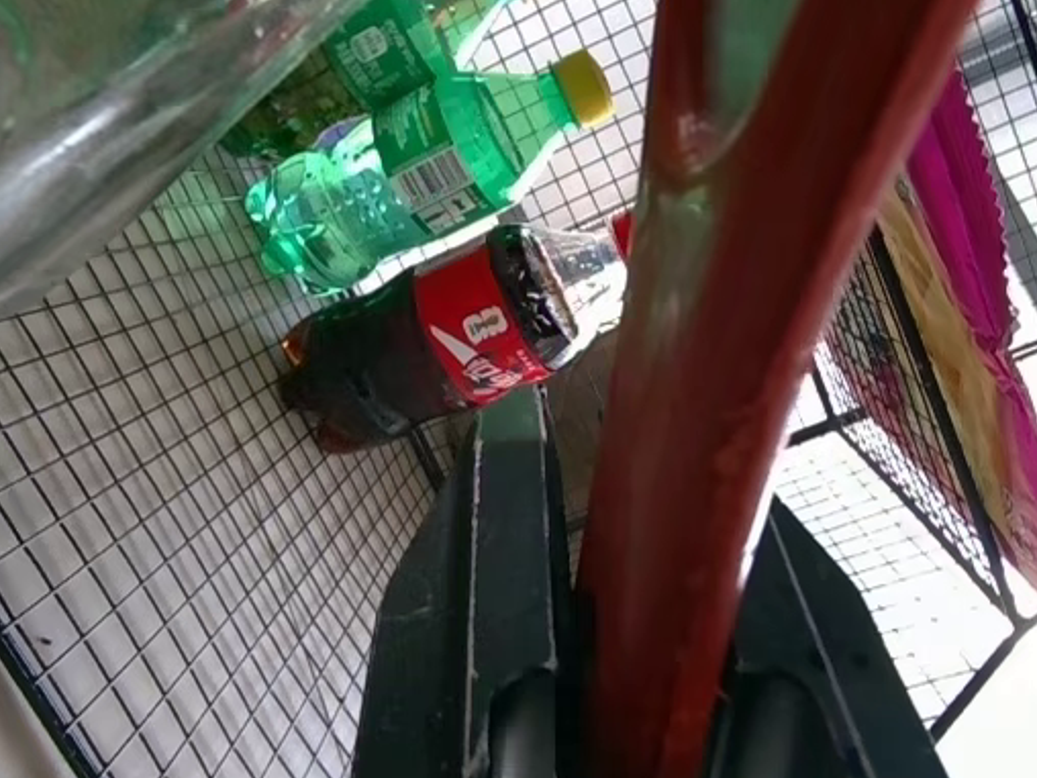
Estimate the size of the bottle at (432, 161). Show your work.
Actual size ~ 15.2 cm
Endpoints: (264, 246), (602, 77)
Size in the image = sqrt((602 - 264)**2 + (246 - 77)**2) = 378 px
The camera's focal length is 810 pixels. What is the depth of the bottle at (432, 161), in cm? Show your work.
Depth = focal length * actual size / size in the image = 810 * 15.2 / 378 = 32.6 cm
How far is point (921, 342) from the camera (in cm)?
20.4
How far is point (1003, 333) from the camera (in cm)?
16.9
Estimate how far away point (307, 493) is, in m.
0.300
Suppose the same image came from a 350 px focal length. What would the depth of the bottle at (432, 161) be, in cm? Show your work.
Depth = focal length * actual size / size in the image = 350 * 15.2 / 378 = 14.1 cm
